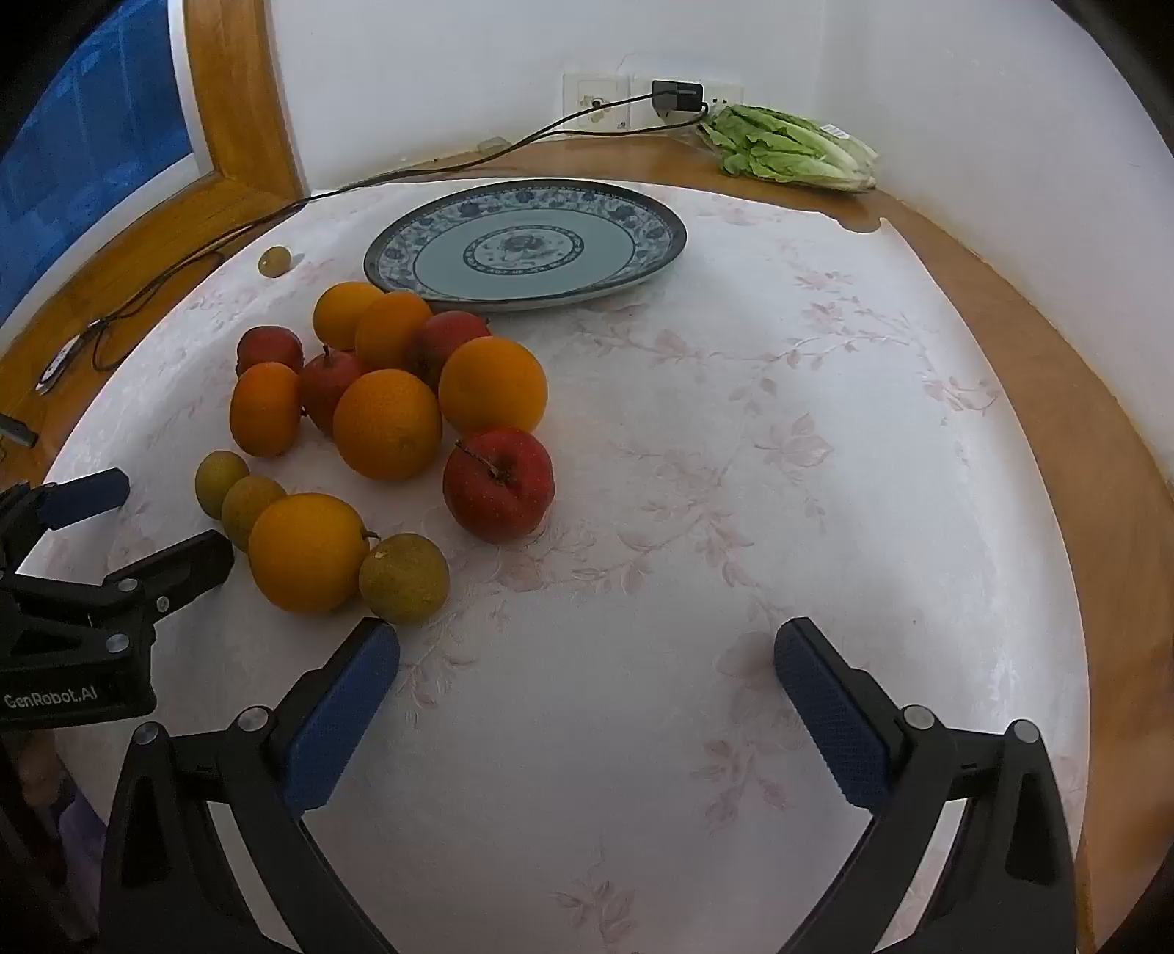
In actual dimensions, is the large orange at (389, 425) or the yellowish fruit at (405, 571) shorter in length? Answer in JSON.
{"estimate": "yellowish fruit"}
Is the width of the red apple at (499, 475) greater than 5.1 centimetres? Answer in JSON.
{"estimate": false}
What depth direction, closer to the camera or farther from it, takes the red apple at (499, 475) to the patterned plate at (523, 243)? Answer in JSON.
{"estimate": "farther"}
